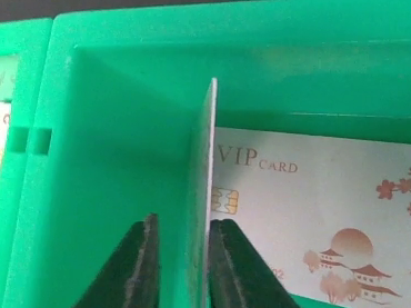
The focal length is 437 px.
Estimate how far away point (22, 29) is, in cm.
12.6
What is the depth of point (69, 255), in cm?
11.1
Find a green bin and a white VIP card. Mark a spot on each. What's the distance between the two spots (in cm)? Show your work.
Green bin: at (264, 30), depth: about 9.2 cm
White VIP card: at (342, 236), depth: about 14.2 cm
Offset in the image plane: about 7.1 cm
Depth offset = 14.2 - 9.2 = 5.0 cm
Straight-line distance = sqrt(offset in the image plane^2 + depth offset^2) = sqrt(7.1^2 + 5.0^2) = 8.7 cm
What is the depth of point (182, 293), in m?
0.160
